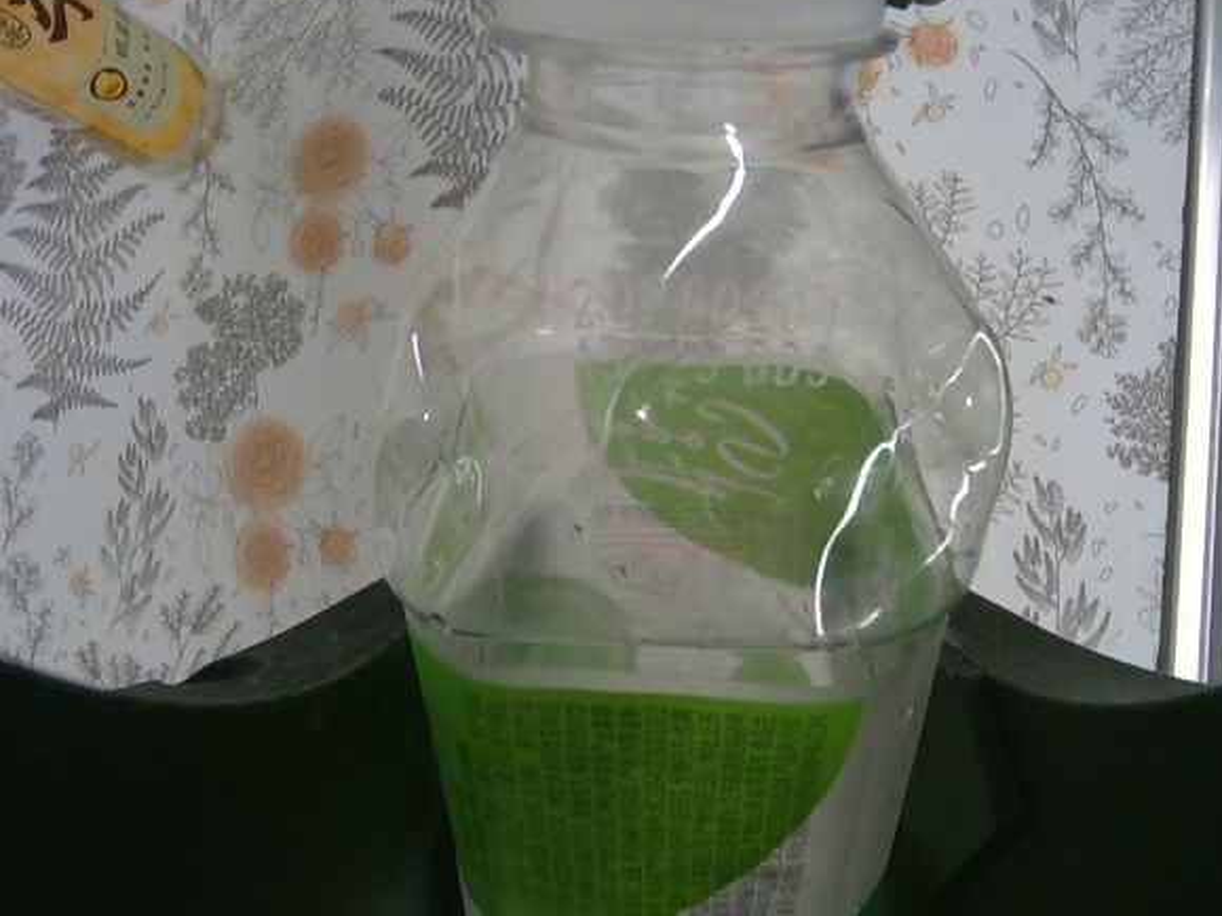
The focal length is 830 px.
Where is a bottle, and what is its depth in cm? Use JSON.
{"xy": [87, 66], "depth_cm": 33.3}
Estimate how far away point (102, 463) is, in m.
0.395
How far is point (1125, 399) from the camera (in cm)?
31.3
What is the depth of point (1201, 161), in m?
0.318
